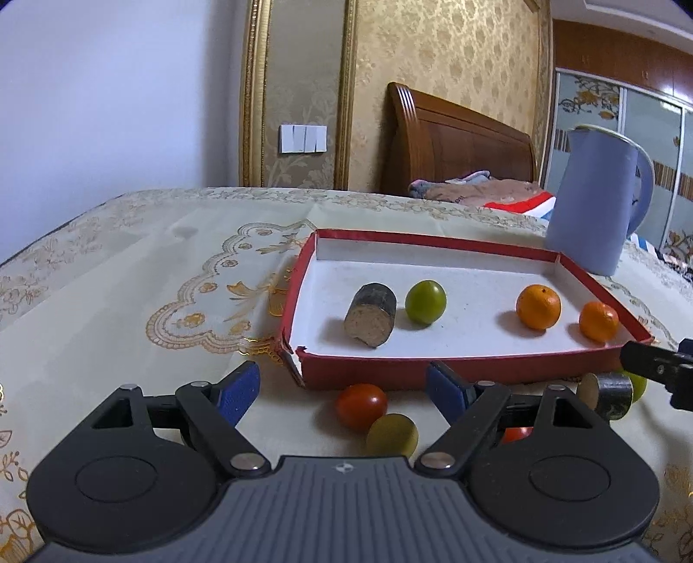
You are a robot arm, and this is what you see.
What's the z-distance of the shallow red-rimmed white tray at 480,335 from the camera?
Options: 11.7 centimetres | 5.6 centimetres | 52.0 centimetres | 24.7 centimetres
24.7 centimetres

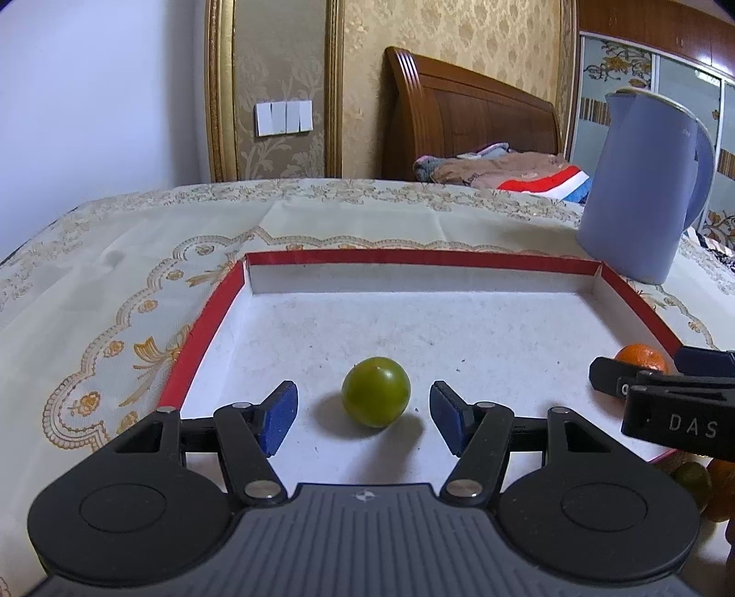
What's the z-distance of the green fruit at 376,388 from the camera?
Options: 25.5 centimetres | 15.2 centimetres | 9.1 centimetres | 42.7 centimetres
15.2 centimetres

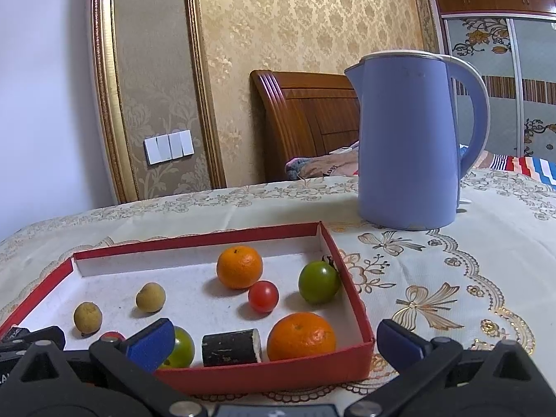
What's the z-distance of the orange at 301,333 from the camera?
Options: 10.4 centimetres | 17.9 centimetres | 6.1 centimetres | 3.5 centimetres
17.9 centimetres

